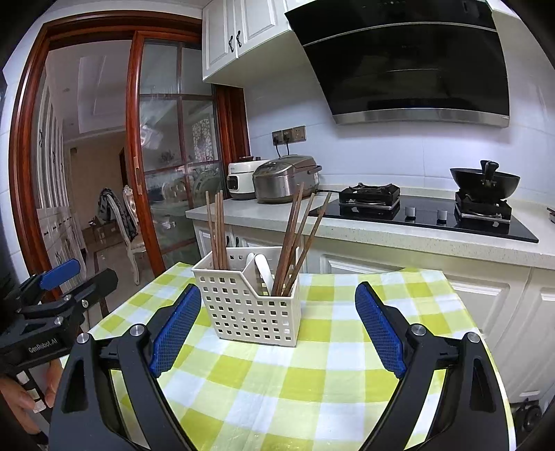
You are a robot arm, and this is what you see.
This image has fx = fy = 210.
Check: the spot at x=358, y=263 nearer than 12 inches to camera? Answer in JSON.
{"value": false}
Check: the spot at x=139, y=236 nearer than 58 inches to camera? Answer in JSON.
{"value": false}
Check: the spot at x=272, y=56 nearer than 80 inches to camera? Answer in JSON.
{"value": true}
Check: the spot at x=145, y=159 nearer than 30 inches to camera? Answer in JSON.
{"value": false}
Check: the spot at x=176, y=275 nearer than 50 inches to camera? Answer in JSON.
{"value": true}
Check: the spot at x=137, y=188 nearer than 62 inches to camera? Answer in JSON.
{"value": true}
